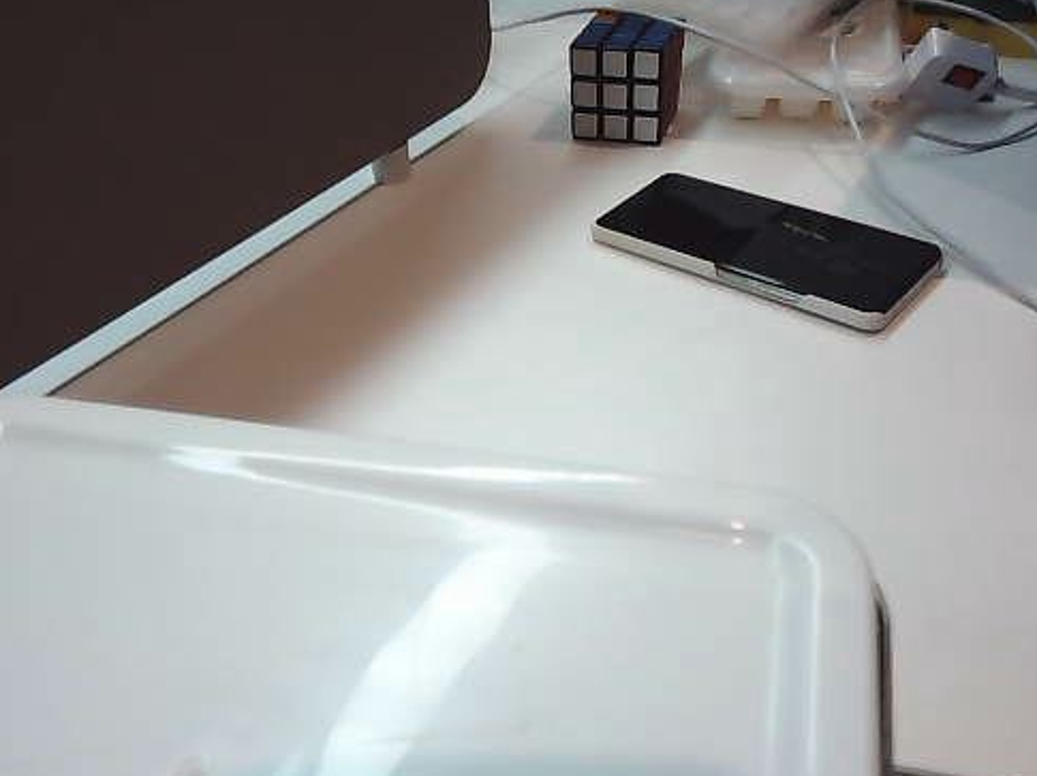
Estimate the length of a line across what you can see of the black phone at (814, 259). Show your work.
Physical size ≈ 15.7 cm
Endpoints: (630, 198), (918, 294)
Size in pixels = √((918 − 630)² + (294 − 198)²) = 304 px
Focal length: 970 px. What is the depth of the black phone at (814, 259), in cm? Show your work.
Distance = focal length × physical size ÷ size in pixels = 970 × 15.7 ÷ 304 = 50.1 cm
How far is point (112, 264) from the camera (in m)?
0.427
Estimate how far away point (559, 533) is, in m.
0.150
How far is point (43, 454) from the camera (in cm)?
17.2
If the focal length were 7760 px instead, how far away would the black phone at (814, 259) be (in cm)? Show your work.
Distance = focal length × physical size ÷ size in pixels = 7760 × 15.7 ÷ 304 = 400.8 cm
